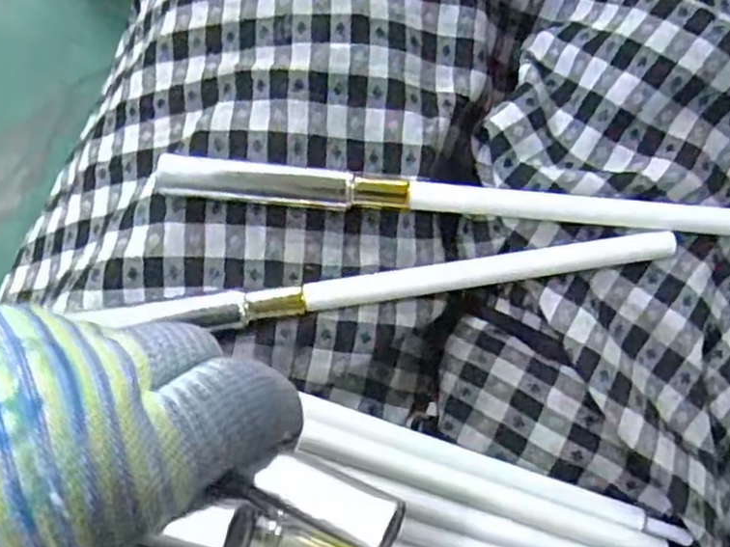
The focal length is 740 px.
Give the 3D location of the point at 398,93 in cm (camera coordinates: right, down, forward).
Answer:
(1.2, -6.7, 27.4)

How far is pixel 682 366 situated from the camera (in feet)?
0.877

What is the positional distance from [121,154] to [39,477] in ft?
0.562

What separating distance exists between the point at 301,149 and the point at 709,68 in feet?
0.493

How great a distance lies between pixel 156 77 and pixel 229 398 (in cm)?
16.8

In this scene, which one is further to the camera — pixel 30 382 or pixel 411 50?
pixel 411 50

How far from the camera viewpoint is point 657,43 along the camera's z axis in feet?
0.896

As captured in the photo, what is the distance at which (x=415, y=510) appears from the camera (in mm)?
263

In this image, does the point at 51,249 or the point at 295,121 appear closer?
the point at 295,121

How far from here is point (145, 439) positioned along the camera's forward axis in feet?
0.511

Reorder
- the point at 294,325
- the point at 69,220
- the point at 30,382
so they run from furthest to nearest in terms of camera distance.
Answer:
the point at 69,220, the point at 294,325, the point at 30,382

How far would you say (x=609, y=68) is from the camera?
0.922ft

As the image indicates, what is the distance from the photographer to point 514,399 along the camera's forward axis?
27.5cm

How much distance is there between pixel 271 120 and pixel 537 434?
0.151 m

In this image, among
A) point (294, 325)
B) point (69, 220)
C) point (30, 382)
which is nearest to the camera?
point (30, 382)

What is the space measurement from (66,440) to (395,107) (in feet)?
0.567

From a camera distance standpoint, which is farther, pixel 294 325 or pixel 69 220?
pixel 69 220

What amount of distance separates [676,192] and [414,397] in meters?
0.126

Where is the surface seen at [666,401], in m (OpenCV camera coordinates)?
(0.110, 0.047, 0.268)

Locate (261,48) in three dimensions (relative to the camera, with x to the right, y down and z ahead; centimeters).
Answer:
(-3.9, -8.3, 27.6)

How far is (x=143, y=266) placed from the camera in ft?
0.876

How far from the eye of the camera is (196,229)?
268 millimetres

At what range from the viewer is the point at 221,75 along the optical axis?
276mm
